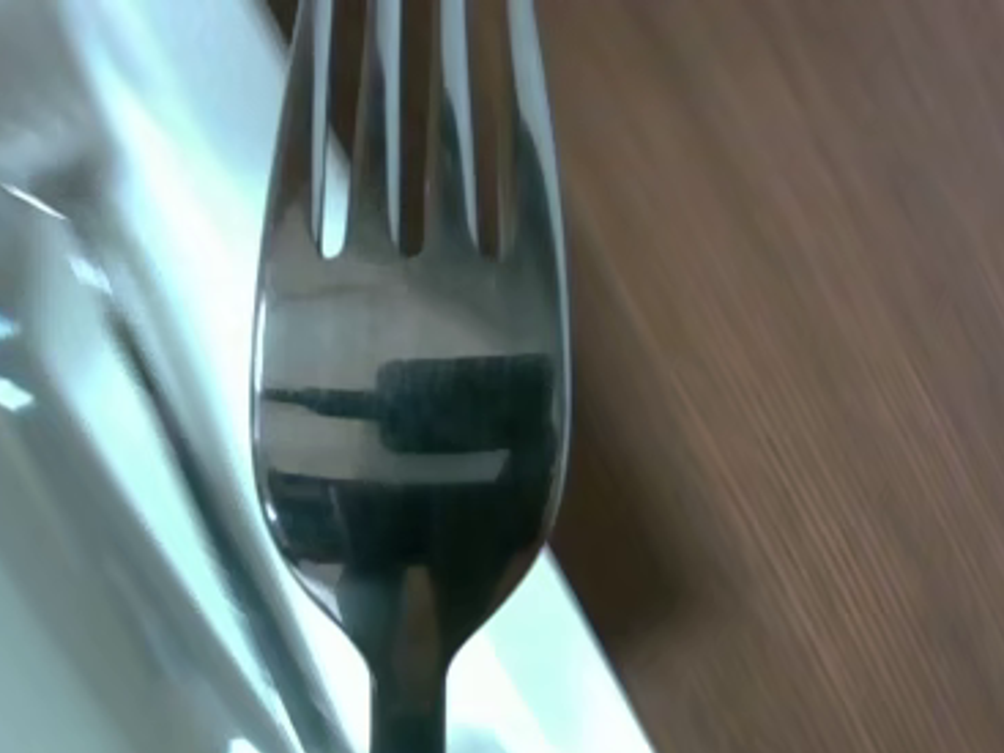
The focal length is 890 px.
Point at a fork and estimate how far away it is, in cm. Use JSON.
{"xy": [411, 398], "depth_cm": 7.4}
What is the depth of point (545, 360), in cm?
7.4
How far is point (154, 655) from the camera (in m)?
0.212
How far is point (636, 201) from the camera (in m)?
0.209
